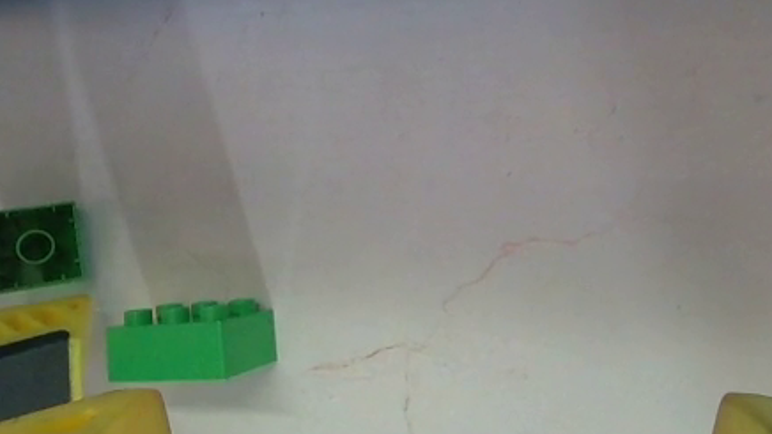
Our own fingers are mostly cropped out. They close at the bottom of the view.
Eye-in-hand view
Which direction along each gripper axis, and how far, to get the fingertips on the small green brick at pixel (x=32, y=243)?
16.0 centimeters left, 7.3 centimeters down and 16.1 centimeters forward

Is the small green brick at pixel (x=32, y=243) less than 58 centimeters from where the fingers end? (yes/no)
yes

